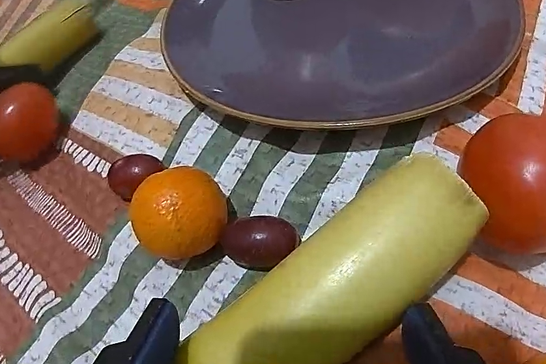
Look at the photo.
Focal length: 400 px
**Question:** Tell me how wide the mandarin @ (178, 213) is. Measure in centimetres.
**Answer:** 3.6 centimetres

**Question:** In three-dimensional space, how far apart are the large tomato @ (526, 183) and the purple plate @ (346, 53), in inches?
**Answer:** 4.3 inches

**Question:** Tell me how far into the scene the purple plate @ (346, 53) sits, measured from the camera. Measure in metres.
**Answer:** 0.181 metres

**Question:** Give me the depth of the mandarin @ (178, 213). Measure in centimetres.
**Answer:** 13.5 centimetres

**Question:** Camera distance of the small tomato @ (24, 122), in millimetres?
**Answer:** 177 millimetres

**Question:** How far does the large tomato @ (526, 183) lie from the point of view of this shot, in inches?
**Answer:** 4.1 inches

